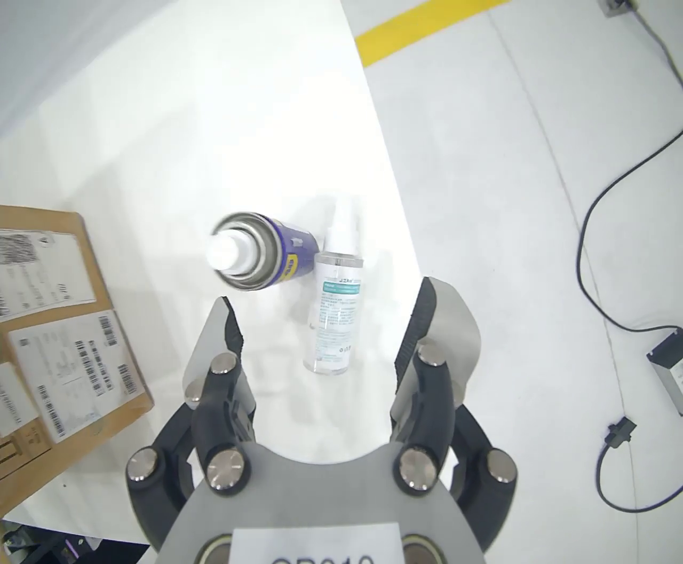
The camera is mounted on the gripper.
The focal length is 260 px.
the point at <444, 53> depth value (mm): 674
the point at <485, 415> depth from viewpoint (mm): 755
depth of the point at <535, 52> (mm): 630
